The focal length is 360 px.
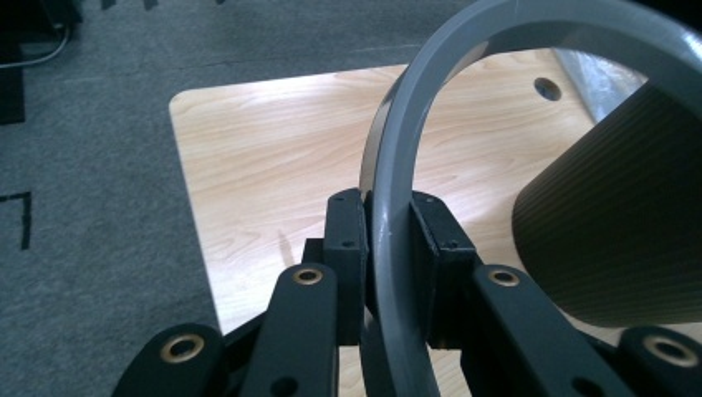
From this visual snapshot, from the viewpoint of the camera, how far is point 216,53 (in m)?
1.301

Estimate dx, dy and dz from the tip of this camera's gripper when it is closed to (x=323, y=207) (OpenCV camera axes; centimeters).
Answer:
(-3.8, 0.4, 27.6)

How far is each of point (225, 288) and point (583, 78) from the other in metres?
0.607

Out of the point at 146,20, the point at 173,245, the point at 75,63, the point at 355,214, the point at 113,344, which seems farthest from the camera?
the point at 146,20

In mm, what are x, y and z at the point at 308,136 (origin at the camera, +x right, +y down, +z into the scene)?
(-48, -73, 427)

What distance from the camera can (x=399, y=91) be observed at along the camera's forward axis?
0.344 ft

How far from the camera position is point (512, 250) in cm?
41.7

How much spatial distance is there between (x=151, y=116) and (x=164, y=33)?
378mm

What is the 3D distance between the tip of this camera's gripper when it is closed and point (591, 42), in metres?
0.128

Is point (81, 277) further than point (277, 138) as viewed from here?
Yes

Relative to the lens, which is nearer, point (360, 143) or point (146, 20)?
point (360, 143)

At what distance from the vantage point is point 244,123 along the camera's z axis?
1.358 feet

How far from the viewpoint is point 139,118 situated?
43.91 inches

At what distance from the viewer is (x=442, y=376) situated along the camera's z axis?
0.335m

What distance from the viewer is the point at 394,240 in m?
0.088

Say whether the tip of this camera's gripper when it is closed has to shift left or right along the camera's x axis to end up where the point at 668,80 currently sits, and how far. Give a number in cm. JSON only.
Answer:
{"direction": "right", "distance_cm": 13.4}

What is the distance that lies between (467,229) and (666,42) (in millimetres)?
289

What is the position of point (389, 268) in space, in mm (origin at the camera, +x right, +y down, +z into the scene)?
(10, 17, 85)

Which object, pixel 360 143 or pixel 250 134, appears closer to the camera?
pixel 250 134

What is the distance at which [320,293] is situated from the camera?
0.066 meters

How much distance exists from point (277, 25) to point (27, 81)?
847 millimetres

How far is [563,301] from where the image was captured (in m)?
0.390

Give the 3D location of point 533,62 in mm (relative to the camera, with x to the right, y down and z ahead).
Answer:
(309, -227, 595)

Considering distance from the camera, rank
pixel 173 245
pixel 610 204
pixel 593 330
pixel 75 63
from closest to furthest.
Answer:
pixel 610 204, pixel 593 330, pixel 173 245, pixel 75 63

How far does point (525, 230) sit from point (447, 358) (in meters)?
0.174

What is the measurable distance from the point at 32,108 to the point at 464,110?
1.234m

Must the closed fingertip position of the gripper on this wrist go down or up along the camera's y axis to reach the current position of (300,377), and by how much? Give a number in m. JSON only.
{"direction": "down", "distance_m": 0.018}
